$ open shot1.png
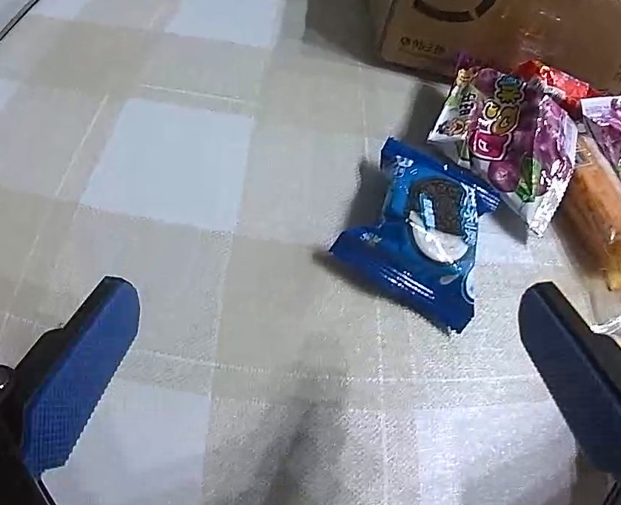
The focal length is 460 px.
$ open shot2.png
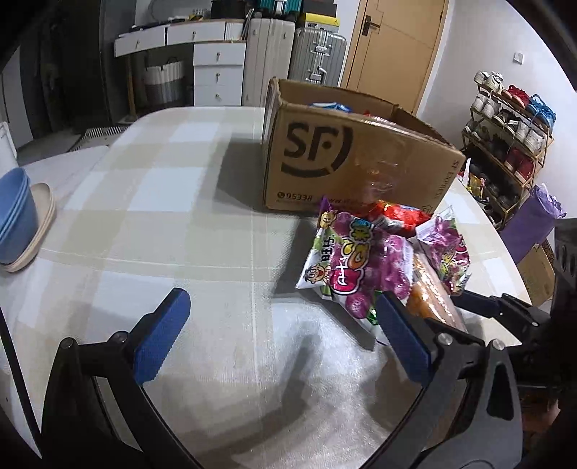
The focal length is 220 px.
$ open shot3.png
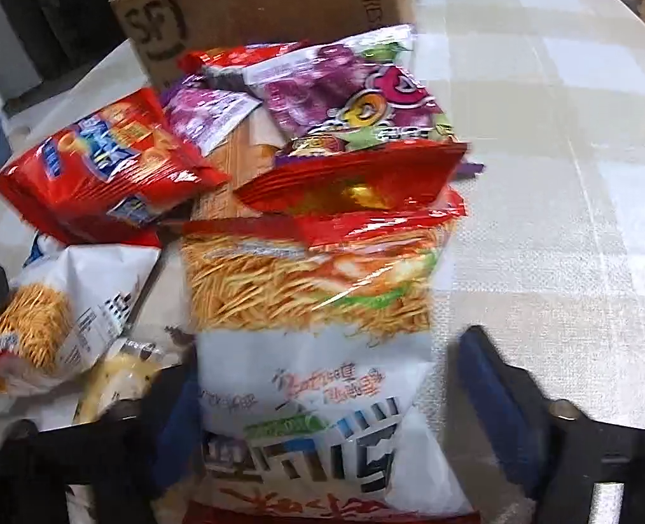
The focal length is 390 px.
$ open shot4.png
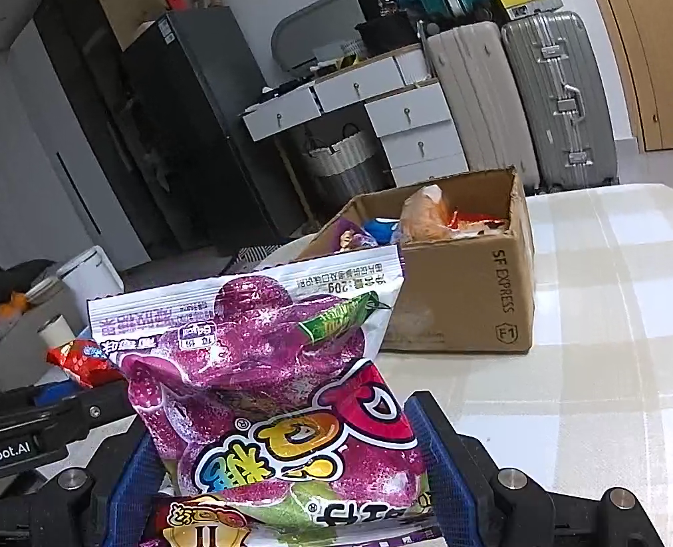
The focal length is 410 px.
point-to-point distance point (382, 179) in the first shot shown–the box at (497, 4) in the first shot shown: 15.2 cm
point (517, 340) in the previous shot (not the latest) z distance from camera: 12.8 cm
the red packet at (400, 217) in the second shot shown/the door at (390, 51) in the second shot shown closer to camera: The red packet
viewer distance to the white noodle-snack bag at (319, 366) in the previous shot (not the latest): 10.0 cm
